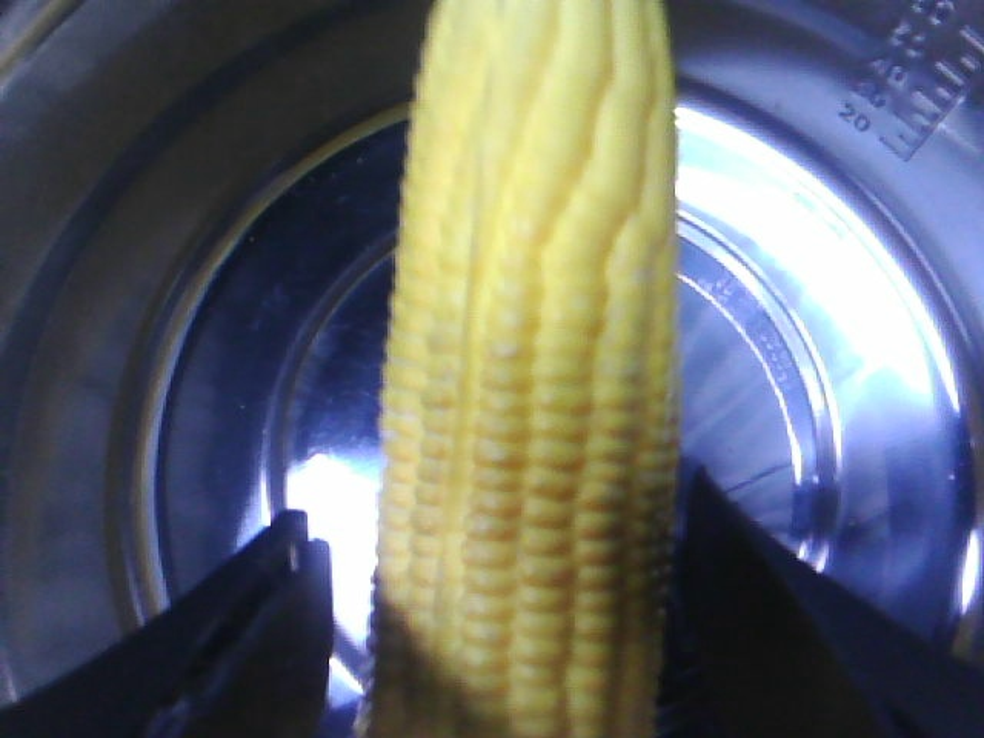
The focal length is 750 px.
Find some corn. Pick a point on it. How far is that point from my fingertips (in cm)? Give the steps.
Where the fingertips would meet: at (506, 558), depth ≈ 11.7 cm
Corn: at (528, 423), depth ≈ 9.8 cm
Forward = object depth - fingertip depth = 9.8 - 11.7 = -1.9 cm
Right of the fingertips ≈ 0.2 cm
Down from the fingertips ≈ -2.3 cm
Straight-line distance = √(forward² + right² + down²) = √((-1.9)² + 0.2² + (-2.3)²) = 3.0 cm
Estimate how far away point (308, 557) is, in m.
0.105
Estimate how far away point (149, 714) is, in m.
0.065
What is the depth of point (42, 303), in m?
0.140
